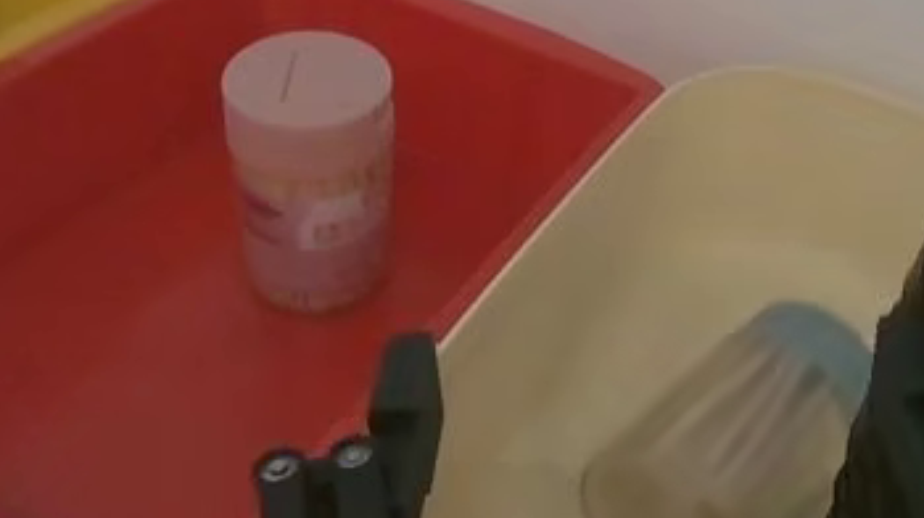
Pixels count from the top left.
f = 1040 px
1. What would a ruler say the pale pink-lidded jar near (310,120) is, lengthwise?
8.7cm.
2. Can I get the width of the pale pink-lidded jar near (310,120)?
4.3cm.
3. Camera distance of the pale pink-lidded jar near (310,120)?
29.0cm.
